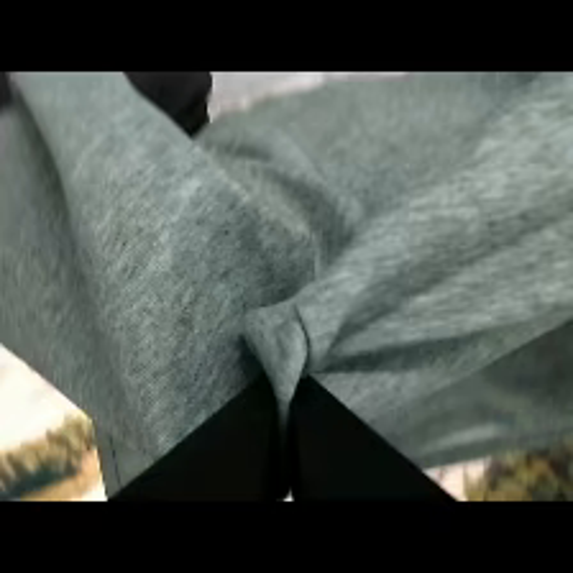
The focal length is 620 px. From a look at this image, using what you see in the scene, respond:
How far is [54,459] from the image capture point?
38.4 centimetres

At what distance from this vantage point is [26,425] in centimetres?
39.0

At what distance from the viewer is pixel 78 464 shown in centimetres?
38.3

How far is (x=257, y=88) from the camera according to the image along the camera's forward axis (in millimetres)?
461

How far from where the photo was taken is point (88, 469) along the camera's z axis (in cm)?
38.1
